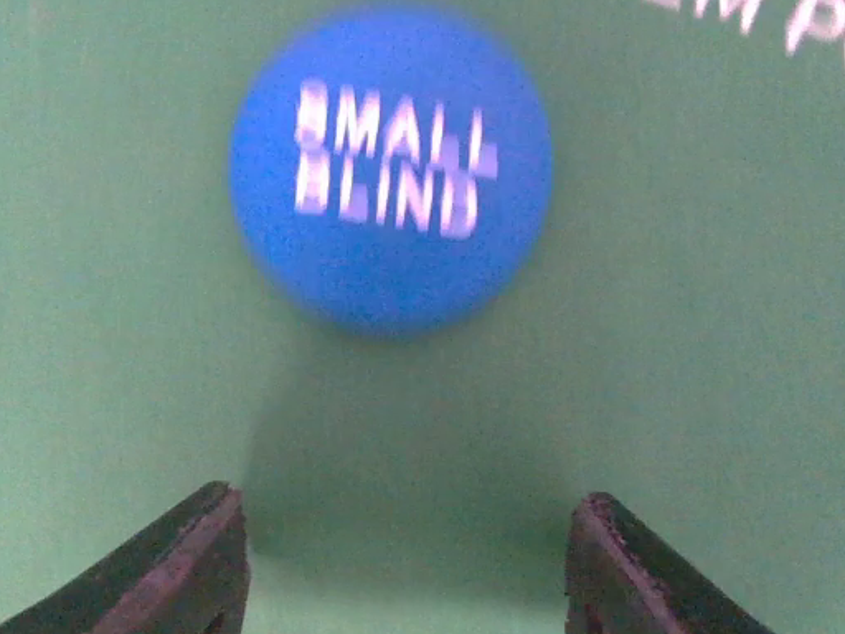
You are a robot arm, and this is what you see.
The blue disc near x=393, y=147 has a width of 50 millimeters.
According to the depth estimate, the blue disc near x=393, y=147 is 97 millimeters from the camera.
